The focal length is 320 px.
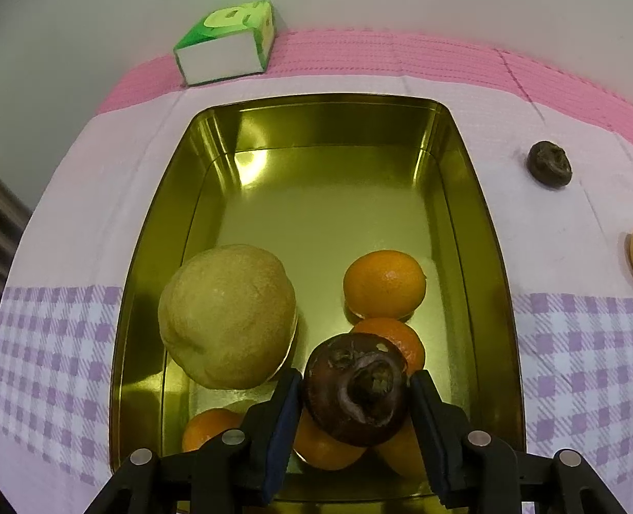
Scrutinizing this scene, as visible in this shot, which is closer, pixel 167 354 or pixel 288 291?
pixel 288 291

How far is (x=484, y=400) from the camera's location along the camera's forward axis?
0.126 meters

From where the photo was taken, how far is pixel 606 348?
0.442 ft

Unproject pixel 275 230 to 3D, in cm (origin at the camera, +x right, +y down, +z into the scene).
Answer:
(-2.5, -1.7, 19.3)

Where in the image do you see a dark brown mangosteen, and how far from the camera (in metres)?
(356, 390), 0.095 metres

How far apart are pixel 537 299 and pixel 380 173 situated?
0.132m

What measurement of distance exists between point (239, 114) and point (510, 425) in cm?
23.4

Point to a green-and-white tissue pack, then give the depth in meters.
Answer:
[225,42], 0.265 meters

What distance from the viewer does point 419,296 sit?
0.142 metres

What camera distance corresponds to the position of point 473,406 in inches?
5.22

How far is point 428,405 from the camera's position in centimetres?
8.3

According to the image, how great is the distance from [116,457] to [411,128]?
254 millimetres

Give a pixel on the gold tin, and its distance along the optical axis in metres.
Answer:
(482,235), 0.138 metres

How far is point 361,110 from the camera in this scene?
0.642 feet

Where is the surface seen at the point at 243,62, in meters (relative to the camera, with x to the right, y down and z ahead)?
(-0.083, -0.210, 0.290)

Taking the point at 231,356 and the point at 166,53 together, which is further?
the point at 166,53

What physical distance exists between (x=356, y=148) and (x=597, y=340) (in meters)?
0.217

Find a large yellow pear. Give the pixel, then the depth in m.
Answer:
(227, 316), 0.110 m

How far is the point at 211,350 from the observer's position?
0.358ft

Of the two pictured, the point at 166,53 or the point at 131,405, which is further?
the point at 166,53

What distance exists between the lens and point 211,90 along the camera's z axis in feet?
0.967
